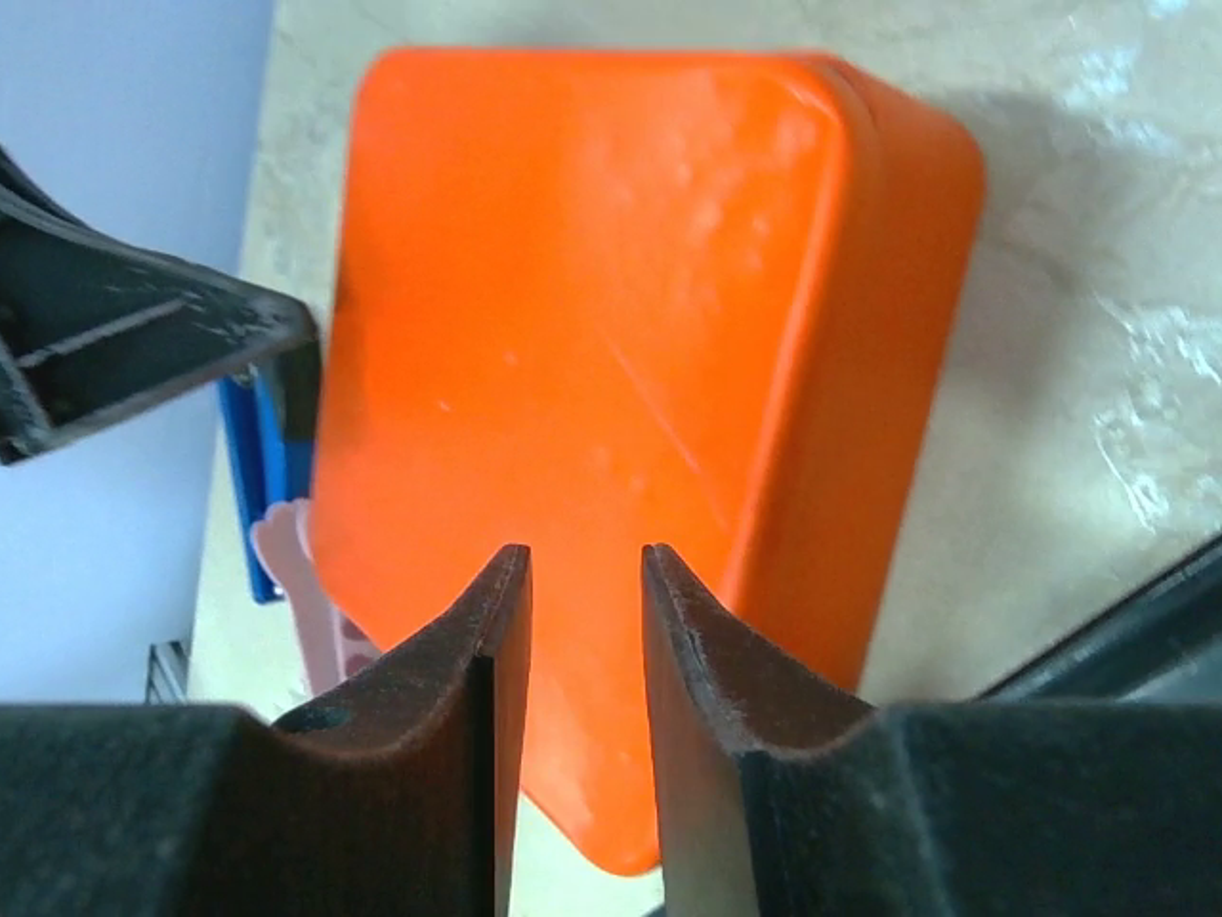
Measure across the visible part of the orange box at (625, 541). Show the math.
Physical size ≈ 18.5 cm
Opposite edges: (591, 857), (678, 54)
Apparent size = √((678 - 591)² + (857 - 54)²) = 808 px
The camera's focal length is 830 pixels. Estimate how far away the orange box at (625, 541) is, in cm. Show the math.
Depth = focal length · physical size / apparent size = 830 · 18.5 / 808 = 19.0 cm
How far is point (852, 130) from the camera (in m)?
0.144
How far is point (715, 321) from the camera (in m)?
0.168
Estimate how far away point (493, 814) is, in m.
0.093
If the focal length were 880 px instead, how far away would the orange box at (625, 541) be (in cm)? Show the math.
Depth = focal length · physical size / apparent size = 880 · 18.5 / 808 = 20.1 cm
